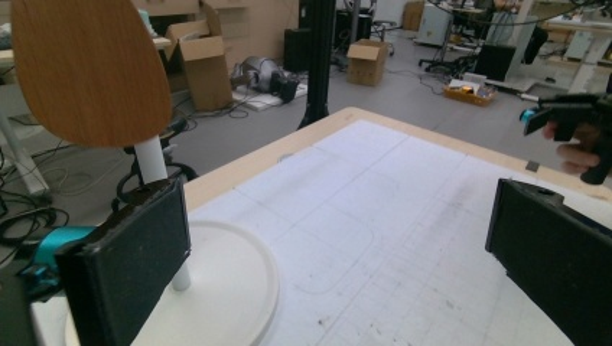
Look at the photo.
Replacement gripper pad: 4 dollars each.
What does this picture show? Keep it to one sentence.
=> Two black gripper jaws reach over a white-topped table that has a wooden panel on a white stand, with a cluttered workshop behind it.
Compared with the surface at (x=276, y=54), is the brown wooden paddle-shaped panel at (x=90, y=68) closer to the camera? Write 1 for yes and 0 for no.
=> 1
Give the depth of the surface at (x=156, y=325) relative to the camera. Use centimetres. Just the number.
=> 29.5
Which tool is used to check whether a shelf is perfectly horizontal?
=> A spirit level
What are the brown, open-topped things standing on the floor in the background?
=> Cardboard boxes
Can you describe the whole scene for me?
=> A table with a pale wooden edge and a marked white surface fills the middle of the view, with dark gripper jaws on both sides. On the left, a brown wooden panel is held up by a white post on a round white base, and a hand is visible at the right. Behind the table is a grey floor with boxes, cables and equipment.
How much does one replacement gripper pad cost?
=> One replacement gripper pad costs 4 dollars.
Which is closest to the camera between the pole at (x=152, y=160) and the base disc at (x=238, y=287)?
=> pole
